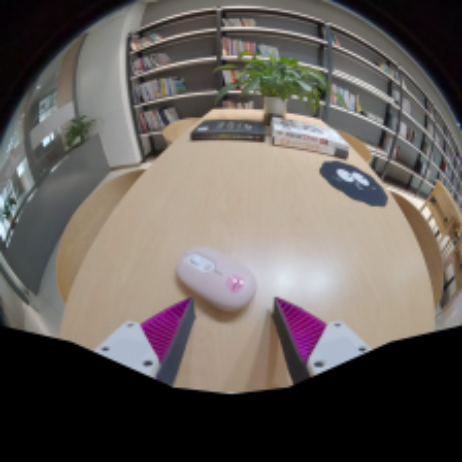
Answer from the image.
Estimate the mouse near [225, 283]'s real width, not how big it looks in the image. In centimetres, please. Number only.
5.4
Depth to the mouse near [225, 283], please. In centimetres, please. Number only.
18.5
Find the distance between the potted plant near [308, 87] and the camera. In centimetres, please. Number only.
41.9
